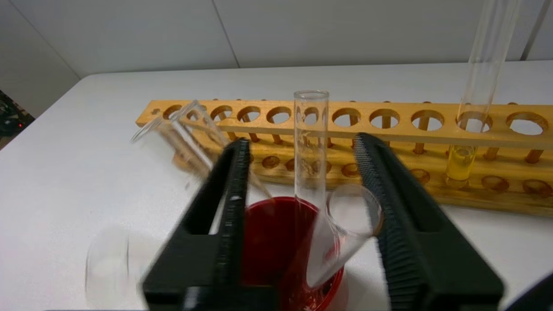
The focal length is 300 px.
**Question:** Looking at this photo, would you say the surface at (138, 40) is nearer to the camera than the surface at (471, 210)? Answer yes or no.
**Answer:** no

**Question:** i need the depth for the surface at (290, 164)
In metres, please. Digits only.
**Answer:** 0.319

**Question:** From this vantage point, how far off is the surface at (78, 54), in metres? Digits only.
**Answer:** 0.624

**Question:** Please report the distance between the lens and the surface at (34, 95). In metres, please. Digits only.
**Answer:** 0.826

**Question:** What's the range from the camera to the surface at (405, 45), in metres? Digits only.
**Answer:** 0.388

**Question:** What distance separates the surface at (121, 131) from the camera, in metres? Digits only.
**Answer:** 0.476

